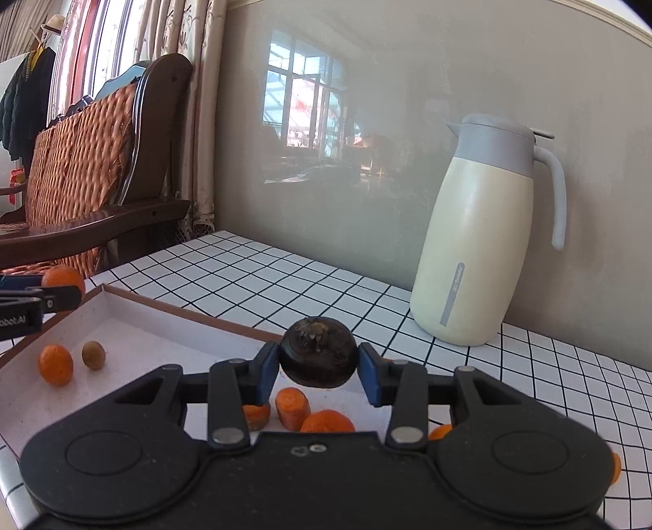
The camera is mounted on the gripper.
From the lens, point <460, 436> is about 5.3 centimetres away.
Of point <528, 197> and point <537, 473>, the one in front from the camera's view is point <537, 473>.
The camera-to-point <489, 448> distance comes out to 4.8 centimetres.
